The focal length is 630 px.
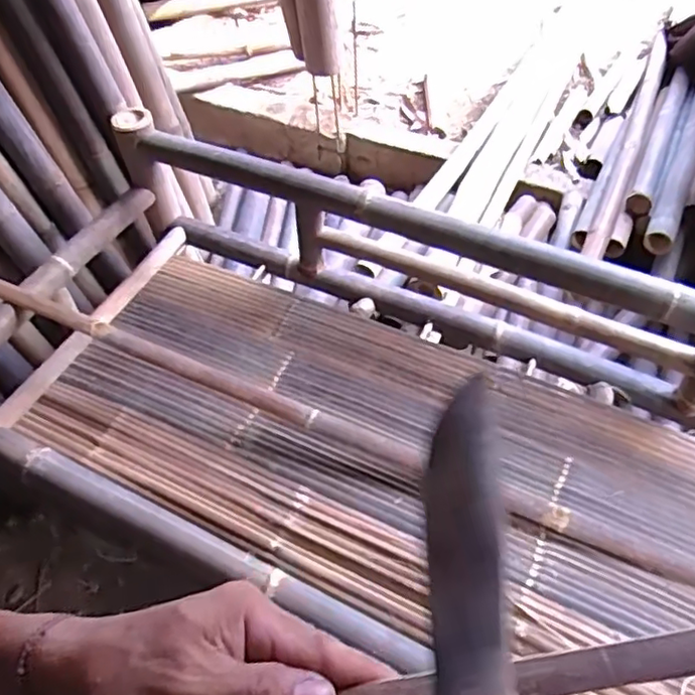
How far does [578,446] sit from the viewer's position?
3.730ft

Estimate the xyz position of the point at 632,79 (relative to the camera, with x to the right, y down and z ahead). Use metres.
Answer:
(0.965, -0.908, 2.031)

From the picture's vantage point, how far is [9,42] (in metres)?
1.266

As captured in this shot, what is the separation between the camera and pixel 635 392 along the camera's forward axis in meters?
1.201

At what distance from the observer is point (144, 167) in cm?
139.1

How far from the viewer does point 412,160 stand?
187.6 cm

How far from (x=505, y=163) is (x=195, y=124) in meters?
1.013

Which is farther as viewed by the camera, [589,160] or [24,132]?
[589,160]

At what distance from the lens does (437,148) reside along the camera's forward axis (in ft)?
6.208

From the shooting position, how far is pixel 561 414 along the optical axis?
1182 millimetres

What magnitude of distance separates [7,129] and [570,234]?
1328 millimetres

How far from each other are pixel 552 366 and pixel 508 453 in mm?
237

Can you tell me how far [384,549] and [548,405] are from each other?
0.412 meters

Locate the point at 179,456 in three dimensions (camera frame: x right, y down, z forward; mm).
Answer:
(-300, 193, 1177)

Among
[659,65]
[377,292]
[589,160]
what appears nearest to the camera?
[377,292]

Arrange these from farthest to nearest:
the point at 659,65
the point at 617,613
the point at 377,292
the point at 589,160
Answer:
the point at 659,65 > the point at 589,160 > the point at 377,292 > the point at 617,613

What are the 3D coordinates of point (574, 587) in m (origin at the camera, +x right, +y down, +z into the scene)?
(0.356, 0.372, 1.013)

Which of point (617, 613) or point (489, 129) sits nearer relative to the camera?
point (617, 613)

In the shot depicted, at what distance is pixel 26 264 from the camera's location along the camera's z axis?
1.420m

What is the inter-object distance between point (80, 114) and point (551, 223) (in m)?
1.197

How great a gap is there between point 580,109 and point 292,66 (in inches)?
39.06

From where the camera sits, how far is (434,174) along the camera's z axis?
5.742 feet

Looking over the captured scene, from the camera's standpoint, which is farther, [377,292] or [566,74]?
[566,74]
